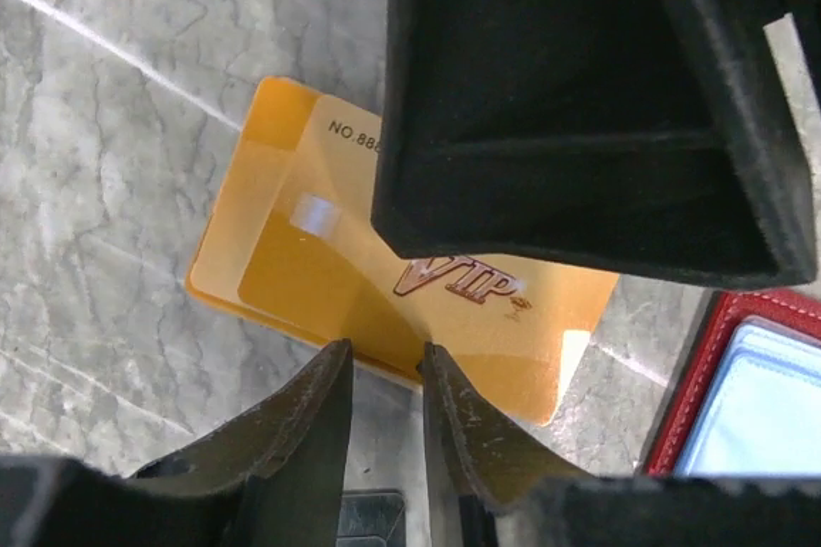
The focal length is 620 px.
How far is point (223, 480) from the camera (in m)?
0.070
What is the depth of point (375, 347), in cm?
15.2
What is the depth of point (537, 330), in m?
0.155
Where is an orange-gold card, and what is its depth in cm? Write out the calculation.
Pixel: (298, 269)
Edge pixels: (225, 182), (594, 326)
Apparent size = sqrt((594 - 225)**2 + (326 - 182)**2) = 396 px
Actual size ~ 9.8 cm
Distance = focal length * actual size / apparent size = 620 * 9.8 / 396 = 15.3 cm
